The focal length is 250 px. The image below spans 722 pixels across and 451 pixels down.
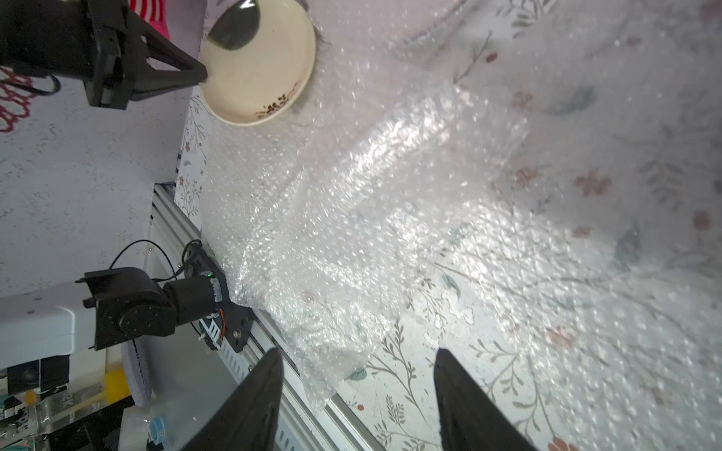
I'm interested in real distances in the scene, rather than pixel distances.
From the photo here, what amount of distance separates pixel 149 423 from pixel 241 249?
0.56m

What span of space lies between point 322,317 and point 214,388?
30.3 cm

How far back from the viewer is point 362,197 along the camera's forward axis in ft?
0.83

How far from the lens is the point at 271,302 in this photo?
1.105 ft

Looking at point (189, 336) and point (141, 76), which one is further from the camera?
point (189, 336)

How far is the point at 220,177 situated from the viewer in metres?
0.40

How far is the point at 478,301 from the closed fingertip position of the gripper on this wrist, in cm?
13.9

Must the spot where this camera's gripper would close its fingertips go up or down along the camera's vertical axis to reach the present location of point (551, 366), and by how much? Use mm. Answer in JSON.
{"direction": "down", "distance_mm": 42}

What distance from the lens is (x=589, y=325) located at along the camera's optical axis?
161mm

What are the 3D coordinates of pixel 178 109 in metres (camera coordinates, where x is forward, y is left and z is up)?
(0.539, 0.384, 0.223)

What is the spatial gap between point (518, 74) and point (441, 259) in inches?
5.43

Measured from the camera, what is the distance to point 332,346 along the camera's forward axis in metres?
0.28

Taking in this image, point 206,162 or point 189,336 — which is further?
point 189,336

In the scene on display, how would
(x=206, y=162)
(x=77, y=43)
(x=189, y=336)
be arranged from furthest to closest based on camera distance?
(x=189, y=336), (x=206, y=162), (x=77, y=43)

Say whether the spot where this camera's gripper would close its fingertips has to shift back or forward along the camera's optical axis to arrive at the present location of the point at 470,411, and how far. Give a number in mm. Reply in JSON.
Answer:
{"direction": "back", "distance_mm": 29}

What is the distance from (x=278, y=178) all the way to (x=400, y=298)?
8.04 inches

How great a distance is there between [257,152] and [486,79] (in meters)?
0.28

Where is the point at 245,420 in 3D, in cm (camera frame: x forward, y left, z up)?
(6.5, 2.9, -4.8)

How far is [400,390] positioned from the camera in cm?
23.8

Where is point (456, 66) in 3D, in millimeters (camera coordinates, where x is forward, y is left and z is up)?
(200, -78, 115)

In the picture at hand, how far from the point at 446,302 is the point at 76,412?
2.835ft

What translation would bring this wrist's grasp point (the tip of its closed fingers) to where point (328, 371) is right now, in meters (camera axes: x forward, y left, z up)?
(0.189, 0.033, -0.108)

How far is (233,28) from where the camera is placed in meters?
0.31

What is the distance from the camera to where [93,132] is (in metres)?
0.46

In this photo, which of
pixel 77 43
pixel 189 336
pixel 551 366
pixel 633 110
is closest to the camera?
pixel 633 110

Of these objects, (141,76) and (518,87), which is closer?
(518,87)

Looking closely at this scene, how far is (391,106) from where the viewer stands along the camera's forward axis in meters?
0.23
